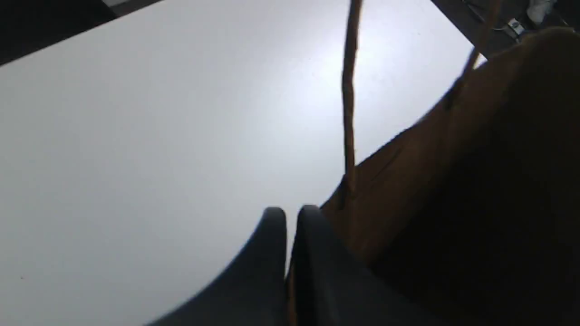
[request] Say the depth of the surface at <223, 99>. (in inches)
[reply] 19.6 in
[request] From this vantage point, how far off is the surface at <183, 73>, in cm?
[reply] 49.2 cm
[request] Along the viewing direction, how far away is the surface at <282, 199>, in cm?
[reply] 47.4 cm
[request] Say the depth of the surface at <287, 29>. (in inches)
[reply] 22.7 in
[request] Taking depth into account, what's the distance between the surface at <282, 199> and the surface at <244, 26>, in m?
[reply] 0.232 m
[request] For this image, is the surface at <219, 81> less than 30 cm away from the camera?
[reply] no
